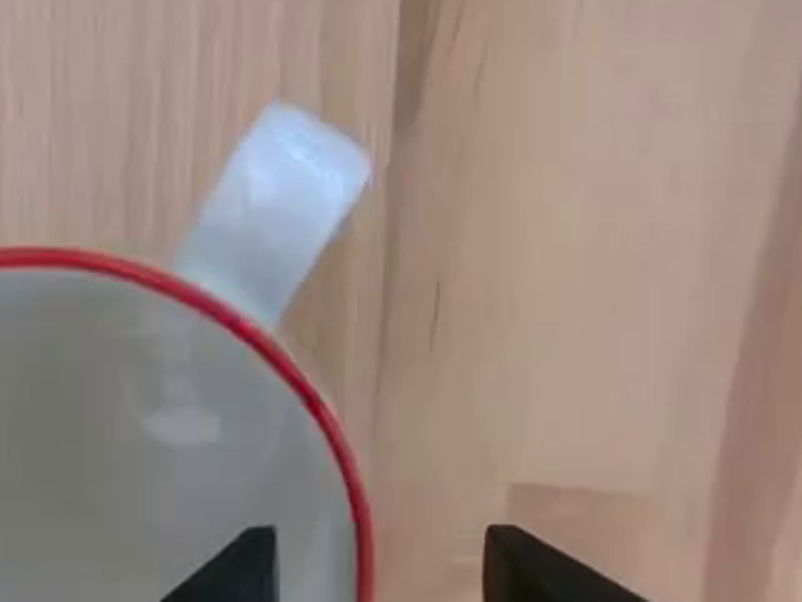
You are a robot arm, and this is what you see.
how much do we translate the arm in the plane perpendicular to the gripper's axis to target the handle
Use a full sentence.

Depth aside, aligning with the handle needs a move of 0.6 in to the left and 1.8 in up.

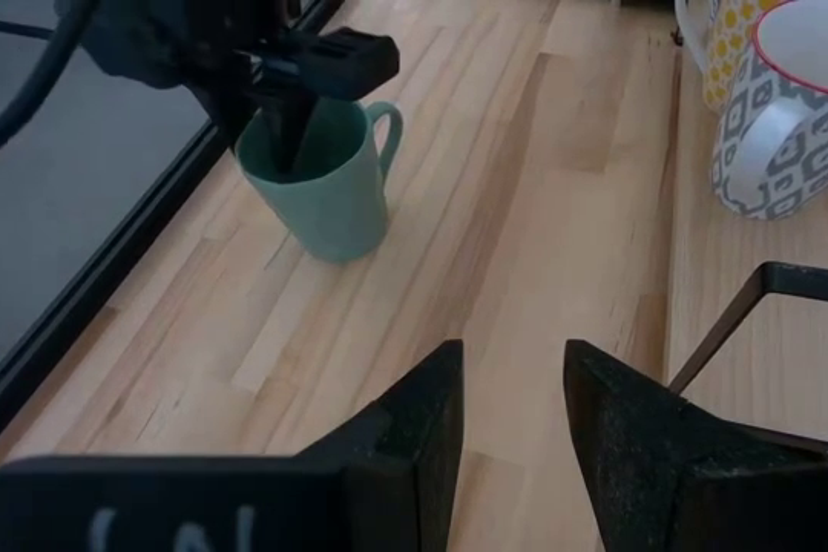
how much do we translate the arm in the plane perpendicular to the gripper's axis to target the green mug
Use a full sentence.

Depth aside, aligning with the green mug needs a move of 4.0 in to the left and 0.3 in up.

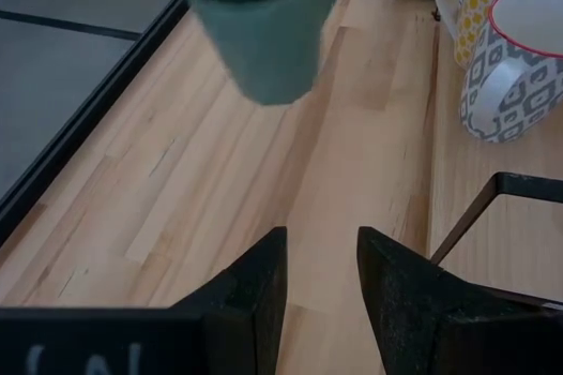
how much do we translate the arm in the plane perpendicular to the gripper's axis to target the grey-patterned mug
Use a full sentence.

Depth aside, aligning with the grey-patterned mug needs a move of 6.0 in to the right and 2.2 in up.

